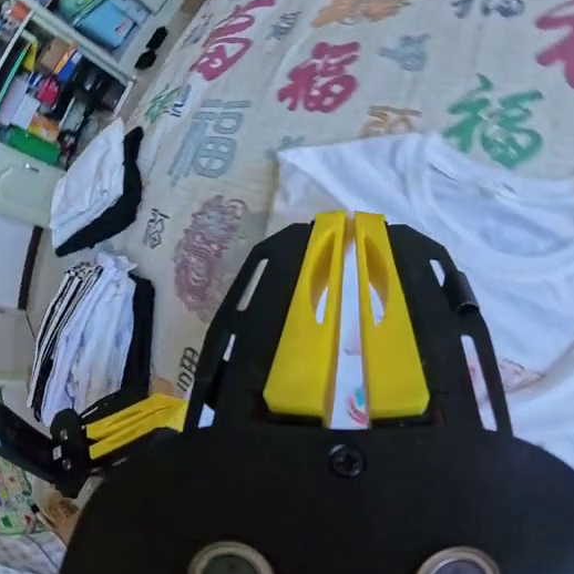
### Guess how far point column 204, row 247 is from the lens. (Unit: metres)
0.527 m or so.

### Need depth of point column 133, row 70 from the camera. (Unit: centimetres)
About 202.6 cm from the camera.

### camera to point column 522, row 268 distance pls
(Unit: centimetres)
I'd estimate 27.1 cm.

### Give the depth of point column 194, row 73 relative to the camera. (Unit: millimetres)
It's roughly 611 mm from the lens.

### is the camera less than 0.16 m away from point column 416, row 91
No.

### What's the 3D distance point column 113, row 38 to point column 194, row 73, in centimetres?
They're about 231.3 cm apart.

